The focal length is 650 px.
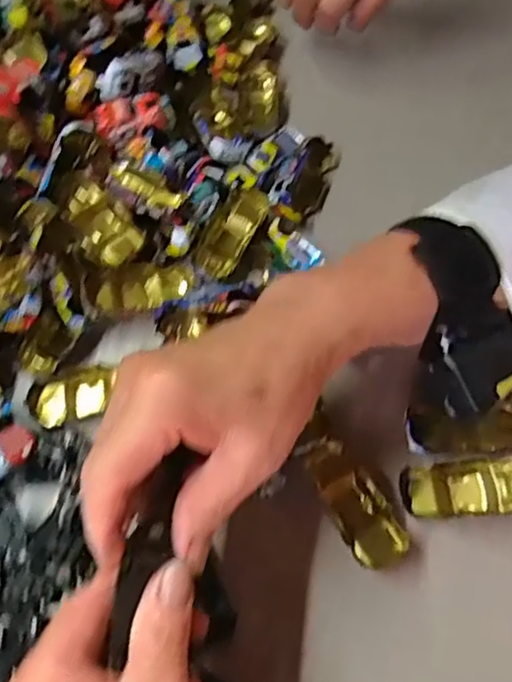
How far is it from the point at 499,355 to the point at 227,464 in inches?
5.67

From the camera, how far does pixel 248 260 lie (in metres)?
0.397

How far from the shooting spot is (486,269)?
0.315 meters

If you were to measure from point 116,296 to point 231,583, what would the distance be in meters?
0.174

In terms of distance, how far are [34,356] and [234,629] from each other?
187mm

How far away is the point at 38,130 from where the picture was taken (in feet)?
1.231

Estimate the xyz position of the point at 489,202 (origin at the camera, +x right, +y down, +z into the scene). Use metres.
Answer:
(0.120, -0.072, 0.337)

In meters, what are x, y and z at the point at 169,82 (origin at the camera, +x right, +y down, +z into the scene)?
(-0.061, -0.182, 0.445)

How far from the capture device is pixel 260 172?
0.423 metres

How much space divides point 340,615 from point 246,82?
0.355 m

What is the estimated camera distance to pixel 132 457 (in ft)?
0.799

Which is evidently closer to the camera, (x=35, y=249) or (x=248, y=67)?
(x=35, y=249)

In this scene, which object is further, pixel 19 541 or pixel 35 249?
pixel 35 249

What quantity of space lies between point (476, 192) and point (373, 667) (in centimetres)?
23.8

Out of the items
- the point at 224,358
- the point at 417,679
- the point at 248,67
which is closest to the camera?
the point at 224,358

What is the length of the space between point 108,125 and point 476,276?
9.24 inches

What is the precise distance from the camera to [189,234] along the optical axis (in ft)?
1.286

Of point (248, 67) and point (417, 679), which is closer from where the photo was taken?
point (417, 679)

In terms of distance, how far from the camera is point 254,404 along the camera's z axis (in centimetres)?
25.7

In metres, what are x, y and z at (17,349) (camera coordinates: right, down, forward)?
(-0.140, 0.005, 0.374)

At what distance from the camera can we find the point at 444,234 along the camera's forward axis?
317 millimetres

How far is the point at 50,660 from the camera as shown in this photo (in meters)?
0.234

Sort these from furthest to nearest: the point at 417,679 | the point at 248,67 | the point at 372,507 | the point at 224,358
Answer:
the point at 248,67, the point at 372,507, the point at 417,679, the point at 224,358
